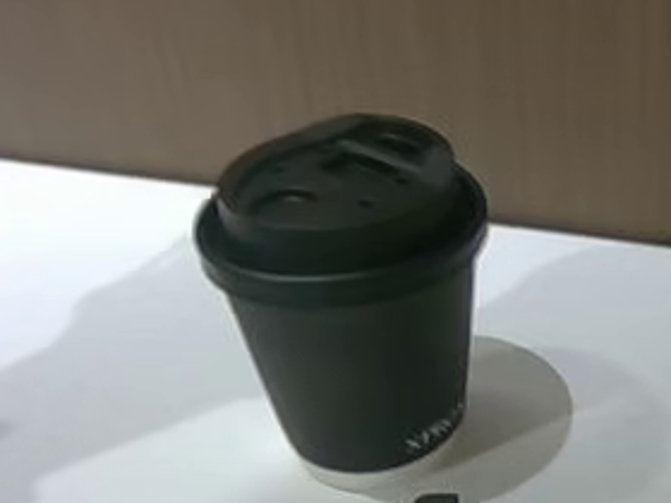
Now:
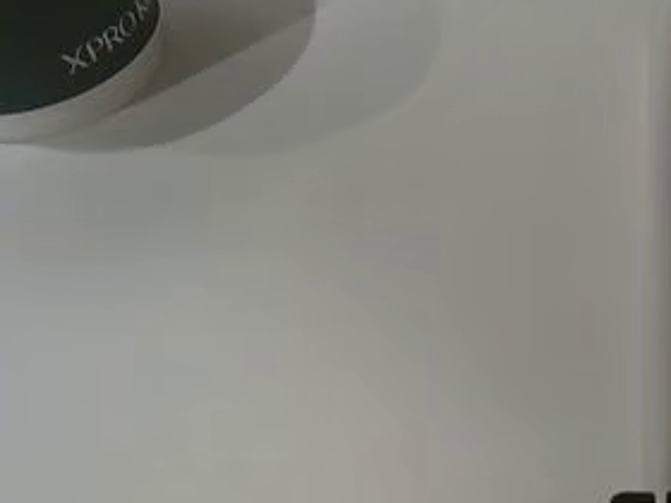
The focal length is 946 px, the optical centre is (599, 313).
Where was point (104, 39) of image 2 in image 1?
[435, 429]
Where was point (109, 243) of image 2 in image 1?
out of view
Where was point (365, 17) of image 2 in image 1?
[610, 420]
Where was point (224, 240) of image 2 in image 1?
out of view
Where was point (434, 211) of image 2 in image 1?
out of view
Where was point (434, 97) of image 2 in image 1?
[662, 494]
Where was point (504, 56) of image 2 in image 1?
out of view
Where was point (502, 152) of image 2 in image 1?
out of view
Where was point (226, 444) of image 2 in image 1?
out of view
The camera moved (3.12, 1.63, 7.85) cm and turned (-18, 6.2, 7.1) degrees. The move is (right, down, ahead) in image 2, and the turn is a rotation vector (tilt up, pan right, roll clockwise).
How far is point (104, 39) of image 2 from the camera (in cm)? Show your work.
Same point in image 1: (435, 429)
Lens distortion: small
Without the rotation = (435, 429) rotated by (18, -6.2, -7.1) degrees = (322, 155)
Parallax in x = 322 − 104 = 218 px
Pixels from centre = 322 − 599 = -277 px
Depth = (focal length × move right − pixels from centre × move ahead) / parallax = (946 × 3.12 − (-277) × 7.85) / 218 = (2951.52 − (-2174.45)) / 218 = 5125.97 / 218 = 23.5 cm
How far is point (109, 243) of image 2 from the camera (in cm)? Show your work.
Same point in image 1: out of view, so can't triangulate
Depth ≈ 22.3 cm
